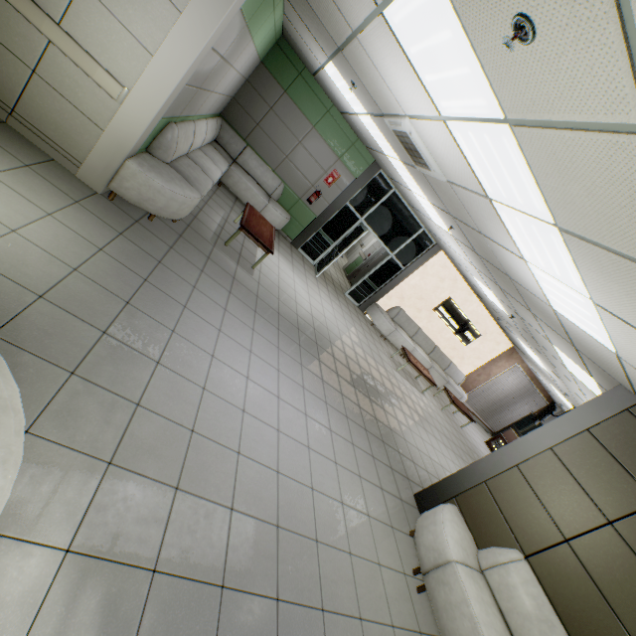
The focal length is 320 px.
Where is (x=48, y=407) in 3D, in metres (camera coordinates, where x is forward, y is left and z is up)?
(2.02, 1.72, -0.57)

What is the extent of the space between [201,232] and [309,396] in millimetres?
3283

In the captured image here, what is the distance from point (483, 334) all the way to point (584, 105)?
40.2 ft

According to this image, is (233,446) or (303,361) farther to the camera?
(303,361)

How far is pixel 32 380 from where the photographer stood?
206cm

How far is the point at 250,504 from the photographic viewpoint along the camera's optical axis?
271 centimetres

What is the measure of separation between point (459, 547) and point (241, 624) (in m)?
2.86

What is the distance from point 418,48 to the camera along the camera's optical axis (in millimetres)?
2418

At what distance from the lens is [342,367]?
6.38 meters

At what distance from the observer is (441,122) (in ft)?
10.0

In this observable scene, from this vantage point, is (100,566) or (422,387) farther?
(422,387)

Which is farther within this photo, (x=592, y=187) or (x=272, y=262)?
(x=272, y=262)

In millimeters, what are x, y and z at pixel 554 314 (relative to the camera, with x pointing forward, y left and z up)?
(4484, -3328, 49)

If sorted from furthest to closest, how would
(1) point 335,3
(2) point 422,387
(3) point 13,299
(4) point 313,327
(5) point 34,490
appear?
1. (2) point 422,387
2. (4) point 313,327
3. (1) point 335,3
4. (3) point 13,299
5. (5) point 34,490

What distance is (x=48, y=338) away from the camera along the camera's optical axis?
230 centimetres

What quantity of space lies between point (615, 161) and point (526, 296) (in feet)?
13.2

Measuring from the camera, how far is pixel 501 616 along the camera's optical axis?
3.47 m

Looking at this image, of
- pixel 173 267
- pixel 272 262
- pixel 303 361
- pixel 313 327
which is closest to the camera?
pixel 173 267

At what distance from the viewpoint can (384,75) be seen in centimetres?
345

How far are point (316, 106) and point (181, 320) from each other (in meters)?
6.97

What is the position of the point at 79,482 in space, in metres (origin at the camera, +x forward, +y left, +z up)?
(1.90, 1.43, -0.98)

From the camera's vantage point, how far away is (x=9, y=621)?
139cm

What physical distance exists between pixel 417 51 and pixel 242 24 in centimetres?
278
